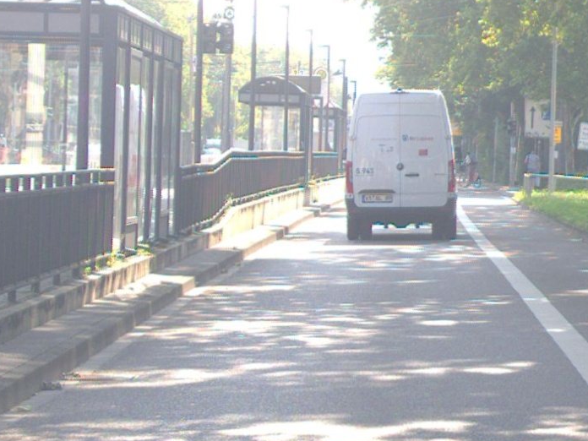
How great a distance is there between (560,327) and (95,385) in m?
6.72

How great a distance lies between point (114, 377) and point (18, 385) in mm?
2508

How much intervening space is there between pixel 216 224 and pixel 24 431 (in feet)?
80.4

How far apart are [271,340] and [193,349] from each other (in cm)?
101

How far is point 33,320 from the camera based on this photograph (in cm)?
2045

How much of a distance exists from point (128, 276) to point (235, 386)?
8.59 m

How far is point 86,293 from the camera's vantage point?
78.0 feet

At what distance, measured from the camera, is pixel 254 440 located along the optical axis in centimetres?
1479

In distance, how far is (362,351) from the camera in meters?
21.2

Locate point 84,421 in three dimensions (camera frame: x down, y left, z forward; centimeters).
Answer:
(109, 113, 1579)

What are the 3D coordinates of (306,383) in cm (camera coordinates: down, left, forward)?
(103, -8, 1833)

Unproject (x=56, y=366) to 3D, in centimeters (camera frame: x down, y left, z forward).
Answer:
(90, 148, 1811)

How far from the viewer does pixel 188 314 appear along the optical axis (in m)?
25.7

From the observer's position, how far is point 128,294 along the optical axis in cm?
2611

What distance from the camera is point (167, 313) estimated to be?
83.0 feet

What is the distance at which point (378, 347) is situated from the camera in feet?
70.5

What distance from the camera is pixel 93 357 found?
20.0 meters
